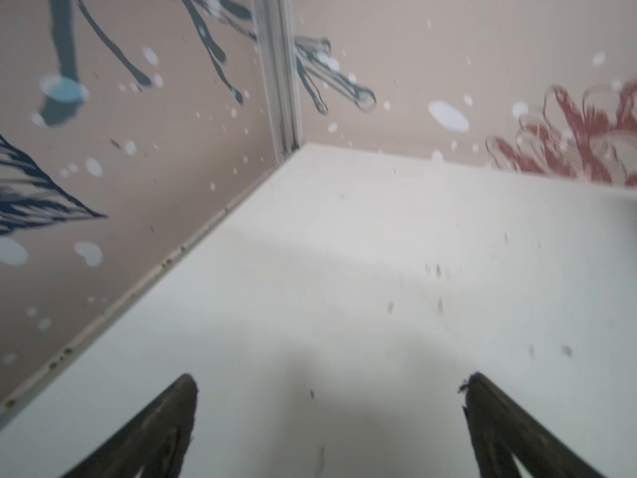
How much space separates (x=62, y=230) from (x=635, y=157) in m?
0.650

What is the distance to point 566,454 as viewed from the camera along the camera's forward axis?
0.061 m

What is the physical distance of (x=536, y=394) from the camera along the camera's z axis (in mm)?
162

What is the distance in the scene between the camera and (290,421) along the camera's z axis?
16.3cm

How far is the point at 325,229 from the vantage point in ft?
0.942

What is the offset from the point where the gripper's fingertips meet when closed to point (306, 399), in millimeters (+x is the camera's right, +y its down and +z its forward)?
(-12, 46, 75)

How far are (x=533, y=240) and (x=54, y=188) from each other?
0.436 m

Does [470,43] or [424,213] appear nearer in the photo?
[424,213]

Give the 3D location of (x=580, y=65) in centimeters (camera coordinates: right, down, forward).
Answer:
(31.9, -19.7, 30.8)

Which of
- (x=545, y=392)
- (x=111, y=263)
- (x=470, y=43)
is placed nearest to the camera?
(x=545, y=392)

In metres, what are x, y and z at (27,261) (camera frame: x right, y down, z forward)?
(-0.235, 0.017, 0.227)

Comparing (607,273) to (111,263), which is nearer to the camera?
(607,273)

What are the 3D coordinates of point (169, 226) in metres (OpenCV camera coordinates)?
(-0.182, -0.014, 0.338)

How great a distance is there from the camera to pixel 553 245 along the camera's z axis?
250 millimetres

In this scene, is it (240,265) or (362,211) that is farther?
(362,211)

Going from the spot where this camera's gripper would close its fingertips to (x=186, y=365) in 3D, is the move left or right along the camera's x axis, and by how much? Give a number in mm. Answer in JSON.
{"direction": "left", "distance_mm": 95}

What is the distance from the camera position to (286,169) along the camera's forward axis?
395 mm

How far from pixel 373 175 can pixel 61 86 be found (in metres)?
0.319

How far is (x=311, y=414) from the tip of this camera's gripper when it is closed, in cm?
8.5

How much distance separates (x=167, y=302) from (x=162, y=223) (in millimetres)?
129

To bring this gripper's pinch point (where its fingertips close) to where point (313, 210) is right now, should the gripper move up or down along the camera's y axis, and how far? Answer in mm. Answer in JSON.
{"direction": "up", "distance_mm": 81}

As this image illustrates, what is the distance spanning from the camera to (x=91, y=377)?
19.2 centimetres

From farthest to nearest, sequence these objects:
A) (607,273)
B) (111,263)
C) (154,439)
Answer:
1. (111,263)
2. (607,273)
3. (154,439)

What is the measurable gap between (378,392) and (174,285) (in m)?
0.191

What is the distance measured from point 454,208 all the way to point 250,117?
32.6 cm

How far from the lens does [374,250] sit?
259 mm

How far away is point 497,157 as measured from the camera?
394 millimetres
